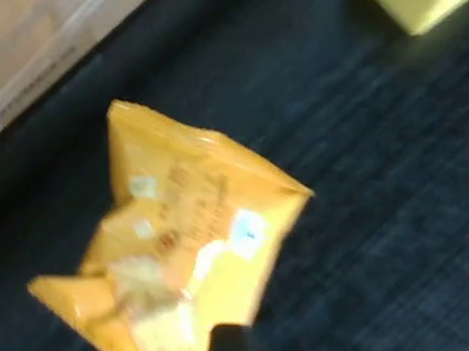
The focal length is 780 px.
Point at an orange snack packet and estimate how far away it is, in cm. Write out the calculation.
Location: (178, 262)
Edges: (97, 228), (258, 303)
Span in pixels = √((258 − 97)² + (303 − 228)²) = 178 px
Physical span ≈ 5.6 cm
Depth = focal length × physical span / span in pixels = 780 × 5.6 / 178 = 24.5 cm
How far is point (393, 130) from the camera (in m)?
0.280
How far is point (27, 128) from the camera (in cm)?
28.1
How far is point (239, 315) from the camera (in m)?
0.244
